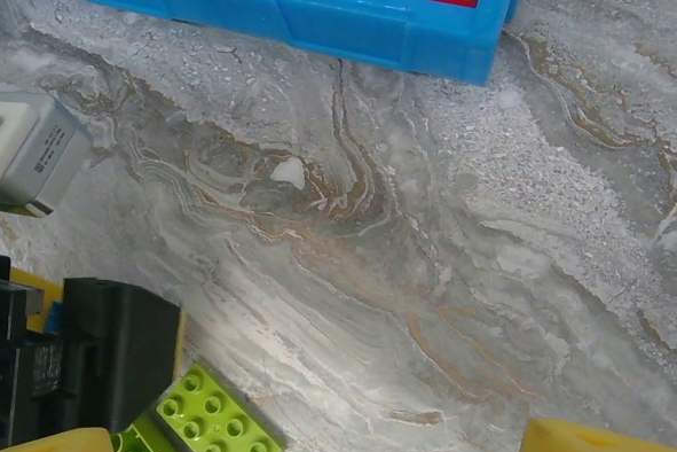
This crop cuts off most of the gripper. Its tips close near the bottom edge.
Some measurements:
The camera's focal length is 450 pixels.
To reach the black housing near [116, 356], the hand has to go left.
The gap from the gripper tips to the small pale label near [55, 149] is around 0.145 m.
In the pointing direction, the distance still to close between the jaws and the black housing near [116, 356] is 0.070 m.
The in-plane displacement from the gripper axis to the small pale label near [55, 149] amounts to 0.096 m to the left and 0.044 m up.
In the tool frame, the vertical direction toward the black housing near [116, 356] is down.
